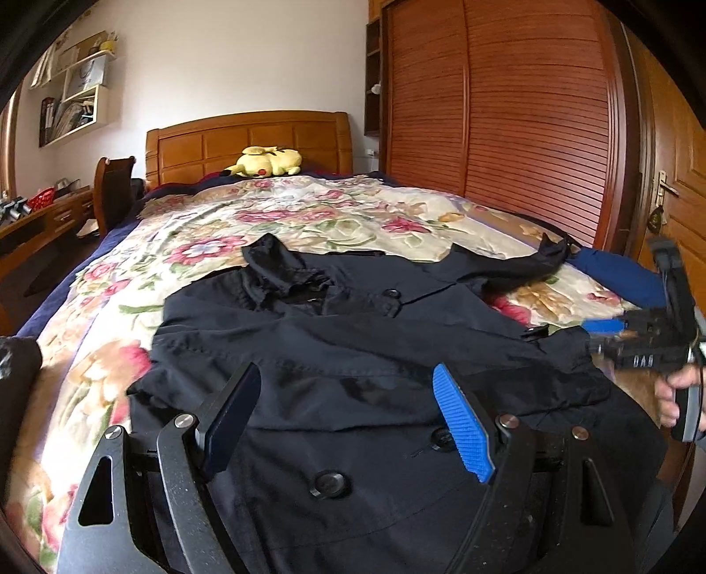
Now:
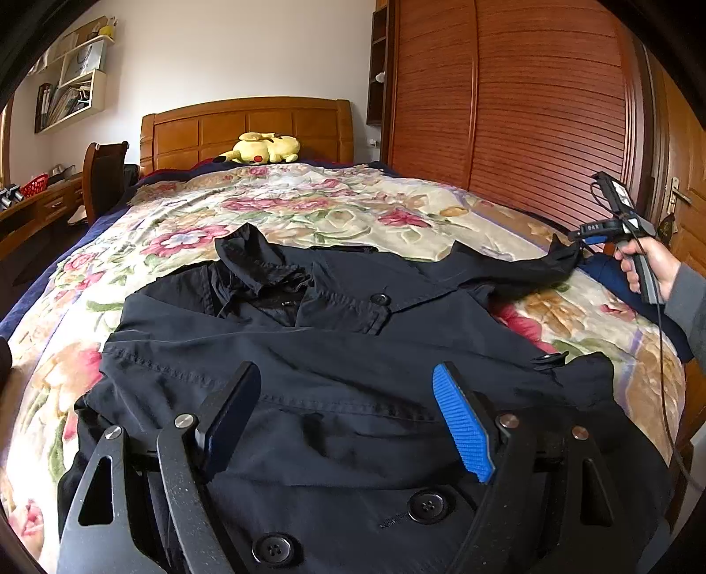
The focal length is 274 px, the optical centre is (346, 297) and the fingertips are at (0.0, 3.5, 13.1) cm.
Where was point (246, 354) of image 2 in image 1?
[289, 337]
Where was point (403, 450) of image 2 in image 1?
[424, 398]
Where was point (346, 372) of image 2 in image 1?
[374, 346]
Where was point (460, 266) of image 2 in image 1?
[458, 264]
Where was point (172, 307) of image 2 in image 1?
[212, 304]
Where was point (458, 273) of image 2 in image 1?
[457, 269]
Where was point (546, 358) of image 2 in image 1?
[531, 330]
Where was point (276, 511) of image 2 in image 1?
[326, 453]
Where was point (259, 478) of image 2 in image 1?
[311, 426]
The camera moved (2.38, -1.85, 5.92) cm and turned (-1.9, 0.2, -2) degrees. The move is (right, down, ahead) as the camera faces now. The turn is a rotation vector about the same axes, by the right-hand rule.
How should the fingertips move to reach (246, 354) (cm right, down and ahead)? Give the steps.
In image 1: (289, 337)
Lens distortion: too large to triangulate
Estimated depth ≈ 21.4 cm
Right of the camera ≈ -8.3 cm
Down from the camera ≈ 4.8 cm
Offset = (right, down, depth) − fingertips = (-8.3, 4.8, 21.4) − (0.0, 3.5, 13.1) = (-8.3, 1.3, 8.3) cm
Would closing now pinch that exact spot? no
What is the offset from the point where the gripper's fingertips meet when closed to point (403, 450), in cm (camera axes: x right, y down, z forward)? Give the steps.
In image 1: (424, 398)
Lens distortion: too large to triangulate
Estimated depth ≈ 15.3 cm
Right of the camera ≈ 3.7 cm
Down from the camera ≈ 9.8 cm
Offset = (right, down, depth) − fingertips = (3.7, 9.8, 15.3) − (0.0, 3.5, 13.1) = (3.7, 6.3, 2.2) cm
Would closing now pinch that exact spot? no
